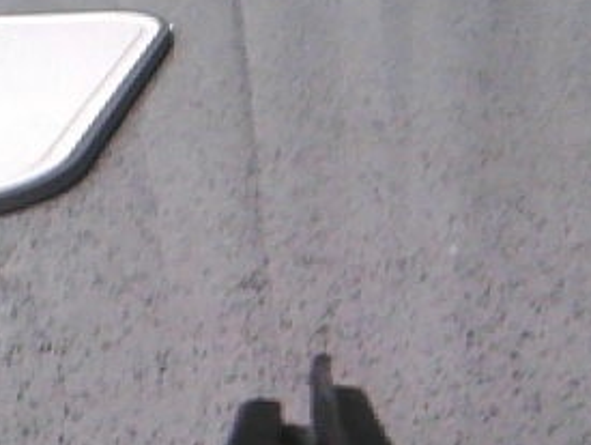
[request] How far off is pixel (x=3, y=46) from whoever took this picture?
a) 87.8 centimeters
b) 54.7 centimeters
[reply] b)
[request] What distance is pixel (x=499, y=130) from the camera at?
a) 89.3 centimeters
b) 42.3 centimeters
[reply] b)
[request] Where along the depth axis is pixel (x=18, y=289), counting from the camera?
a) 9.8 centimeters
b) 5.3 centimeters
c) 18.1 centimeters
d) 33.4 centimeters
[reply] d)
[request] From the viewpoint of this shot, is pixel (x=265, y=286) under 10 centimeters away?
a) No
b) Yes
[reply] a)
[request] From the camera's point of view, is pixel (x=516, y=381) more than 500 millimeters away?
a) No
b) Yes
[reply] a)
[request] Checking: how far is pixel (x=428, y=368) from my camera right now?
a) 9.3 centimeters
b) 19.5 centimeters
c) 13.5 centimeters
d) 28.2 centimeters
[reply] d)
